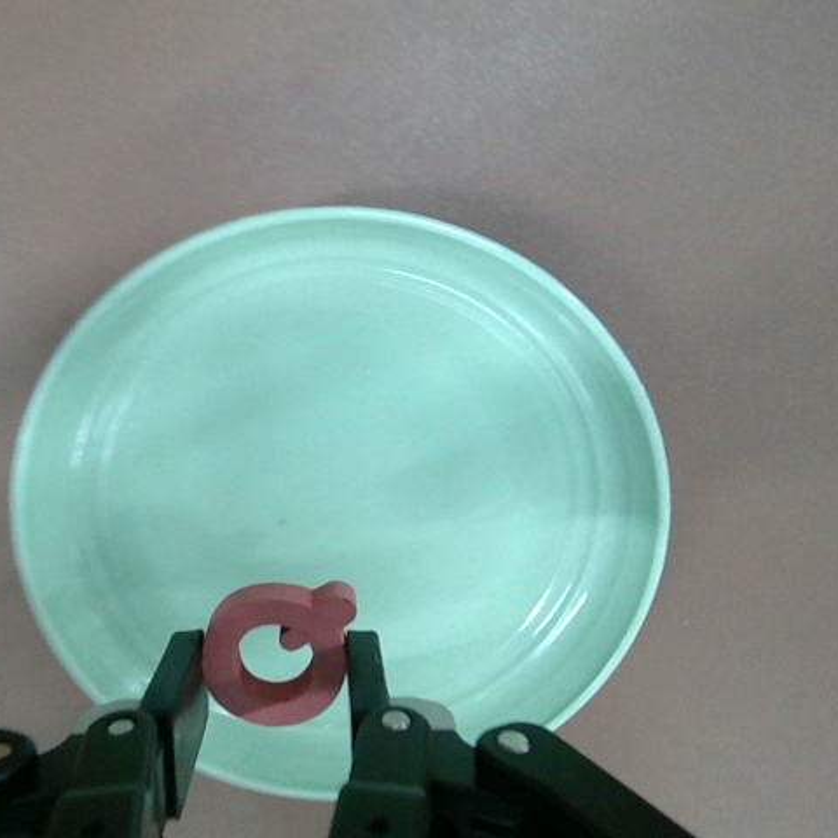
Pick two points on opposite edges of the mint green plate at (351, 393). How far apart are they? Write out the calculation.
Real size: about 18.9 cm
Edges: (20, 433), (668, 499)
Size in the image = sqrt((668 - 20)^2 + (499 - 433)^2) = 651 px
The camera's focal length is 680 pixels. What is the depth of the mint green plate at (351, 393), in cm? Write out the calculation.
Distance = focal length * real size / size in the image = 680 * 18.9 / 651 = 19.7 cm
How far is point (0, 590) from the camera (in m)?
0.243
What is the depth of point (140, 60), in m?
0.188
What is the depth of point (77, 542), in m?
0.222
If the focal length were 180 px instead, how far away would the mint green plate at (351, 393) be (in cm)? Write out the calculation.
Distance = focal length * real size / size in the image = 180 * 18.9 / 651 = 5.2 cm
